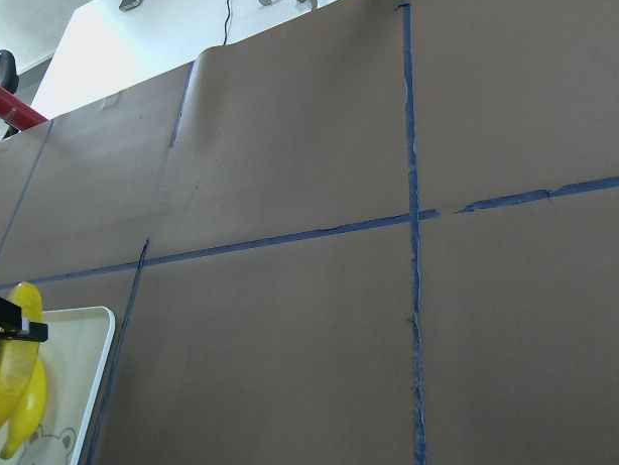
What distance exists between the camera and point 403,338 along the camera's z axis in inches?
17.06

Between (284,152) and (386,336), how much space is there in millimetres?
293

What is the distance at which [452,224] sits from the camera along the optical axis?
460mm

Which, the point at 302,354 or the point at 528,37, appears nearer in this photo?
the point at 302,354

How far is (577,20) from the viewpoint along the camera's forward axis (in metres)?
0.492

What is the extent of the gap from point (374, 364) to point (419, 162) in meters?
0.222

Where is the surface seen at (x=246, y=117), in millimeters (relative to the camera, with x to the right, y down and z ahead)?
(-94, -171, 695)

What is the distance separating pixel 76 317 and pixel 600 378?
648 millimetres

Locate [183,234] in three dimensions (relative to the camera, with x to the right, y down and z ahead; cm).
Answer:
(-17.4, 0.3, 64.7)

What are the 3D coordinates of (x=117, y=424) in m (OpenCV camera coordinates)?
(-0.228, 0.228, 0.556)

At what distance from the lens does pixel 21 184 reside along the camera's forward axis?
0.963 meters

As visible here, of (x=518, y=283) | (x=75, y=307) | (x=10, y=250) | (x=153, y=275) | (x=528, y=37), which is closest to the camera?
(x=518, y=283)

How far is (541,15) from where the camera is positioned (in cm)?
51.7

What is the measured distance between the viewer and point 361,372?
1.440 feet

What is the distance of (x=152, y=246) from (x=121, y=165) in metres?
0.215

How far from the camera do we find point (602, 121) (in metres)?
0.432

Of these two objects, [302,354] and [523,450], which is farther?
[302,354]

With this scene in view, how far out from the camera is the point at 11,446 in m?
0.590

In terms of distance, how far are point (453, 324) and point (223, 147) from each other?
0.429 m

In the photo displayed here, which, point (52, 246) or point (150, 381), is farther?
point (52, 246)

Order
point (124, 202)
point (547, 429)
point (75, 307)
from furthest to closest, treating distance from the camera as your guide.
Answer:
1. point (124, 202)
2. point (75, 307)
3. point (547, 429)

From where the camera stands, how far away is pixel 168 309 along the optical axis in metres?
0.600

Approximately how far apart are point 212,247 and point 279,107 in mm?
224
